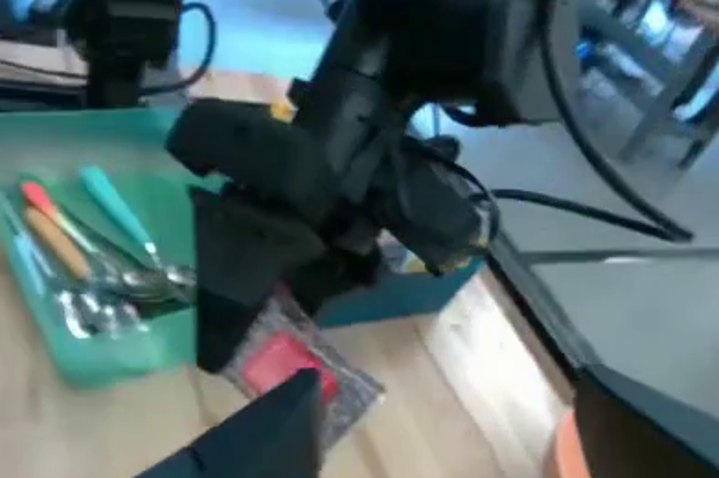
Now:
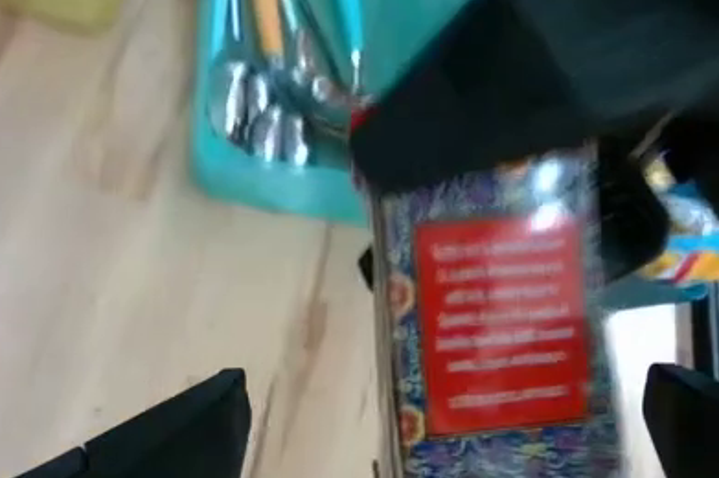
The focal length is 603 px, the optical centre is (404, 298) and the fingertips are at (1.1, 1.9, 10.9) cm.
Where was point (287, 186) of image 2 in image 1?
[140, 346]
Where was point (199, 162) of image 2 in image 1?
[66, 364]
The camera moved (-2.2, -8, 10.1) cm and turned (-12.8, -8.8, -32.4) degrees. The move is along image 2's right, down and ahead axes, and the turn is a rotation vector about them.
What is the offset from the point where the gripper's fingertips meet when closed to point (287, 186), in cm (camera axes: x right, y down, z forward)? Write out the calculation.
In image 1: (140, 346)
Lens distortion: small
Corrected for the turn = (140, 346) rotated by (12.8, 8.8, 32.4) degrees = (285, 97)
Shift in y = 97 - 186 = -89 px
Pixels from centre = 97 - 298 = -201 px
Depth = (focal length * move down - pixels from centre * move ahead) / shift = (603 * (-8) - (-201) * 10.1) / (-89) = (-4824 - (-2030.1)) / (-89) = -2793.9 / (-89) = 31.4 cm
Right of the camera = (x - centre x) * depth / focal length = (287 - 404) * 31.4 / 603 = -6.1 cm
Down from the camera = (y - centre y) * depth / focal length = (186 - 298) * 31.4 / 603 = -5.8 cm
From the fingertips = (right, down, depth) - fingertips = (-6.1, -5.8, 31.4) - (1.1, 1.9, 10.9) = (-7.2, -7.7, 20.5) cm
Is that point where the fingertips would close? no
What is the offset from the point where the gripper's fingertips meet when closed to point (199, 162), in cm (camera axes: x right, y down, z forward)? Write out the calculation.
In image 1: (66, 364)
Lens distortion: small
Corrected for the turn = (66, 364) rotated by (12.8, 8.8, 32.4) degrees = (219, 76)
Shift in y = 76 - 162 = -86 px
Pixels from centre = 76 - 298 = -222 px
Depth = (focal length * move down - pixels from centre * move ahead) / shift = (603 * (-8) - (-222) * 10.1) / (-86) = (-4824 - (-2242.2)) / (-86) = -2581.8 / (-86) = 30.0 cm
Right of the camera = (x - centre x) * depth / focal length = (199 - 404) * 30.0 / 603 = -10.2 cm
Down from the camera = (y - centre y) * depth / focal length = (162 - 298) * 30.0 / 603 = -6.8 cm
From the fingertips = (right, down, depth) - fingertips = (-10.2, -6.8, 30.0) - (1.1, 1.9, 10.9) = (-11.3, -8.7, 19.1) cm
Is that point where the fingertips would close? no
